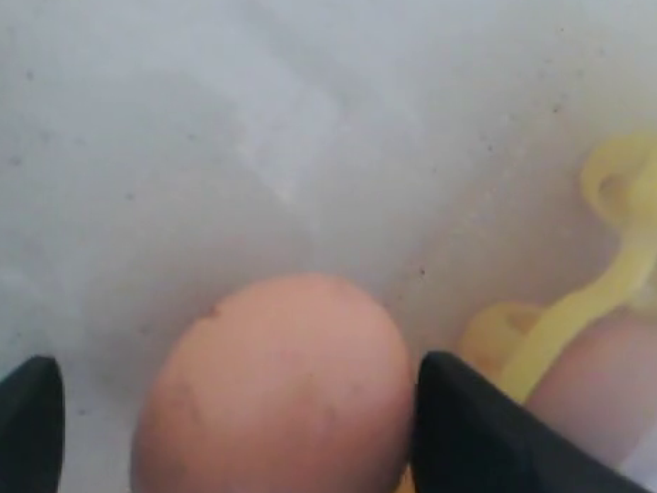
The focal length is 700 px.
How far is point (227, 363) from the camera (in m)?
0.102
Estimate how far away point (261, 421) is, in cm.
9.9
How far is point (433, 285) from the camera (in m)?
0.145
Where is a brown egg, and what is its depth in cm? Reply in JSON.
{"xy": [269, 456], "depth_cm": 9.8}
